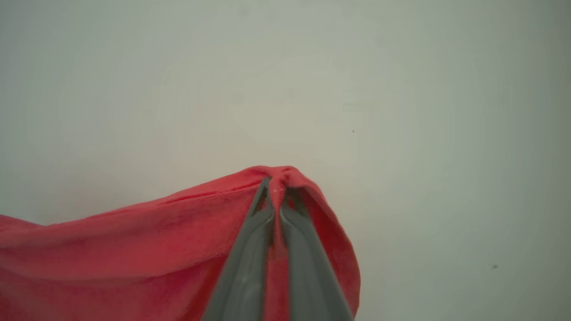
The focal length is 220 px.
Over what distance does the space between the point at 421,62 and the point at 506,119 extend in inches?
5.73

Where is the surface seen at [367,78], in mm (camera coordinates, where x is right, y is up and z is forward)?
(118, 145, 314)

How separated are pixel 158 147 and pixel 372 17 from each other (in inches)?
17.08

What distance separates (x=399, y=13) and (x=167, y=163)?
1.535 feet

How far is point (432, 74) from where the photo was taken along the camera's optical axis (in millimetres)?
292

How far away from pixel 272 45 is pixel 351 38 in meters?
0.116

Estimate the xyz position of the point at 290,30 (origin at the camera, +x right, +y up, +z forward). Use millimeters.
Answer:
(6, 220, 321)

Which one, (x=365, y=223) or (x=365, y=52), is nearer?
(x=365, y=52)

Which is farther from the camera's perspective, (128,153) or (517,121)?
(128,153)

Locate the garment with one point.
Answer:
(134,254)

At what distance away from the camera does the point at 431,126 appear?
12.24 inches

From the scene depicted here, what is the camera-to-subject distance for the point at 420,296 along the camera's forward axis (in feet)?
1.288

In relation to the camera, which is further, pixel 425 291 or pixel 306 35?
pixel 425 291

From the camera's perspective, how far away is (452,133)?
30.6 cm

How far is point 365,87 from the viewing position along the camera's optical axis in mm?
316

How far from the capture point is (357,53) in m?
0.311

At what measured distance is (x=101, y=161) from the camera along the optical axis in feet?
1.473

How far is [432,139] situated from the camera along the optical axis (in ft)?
1.041
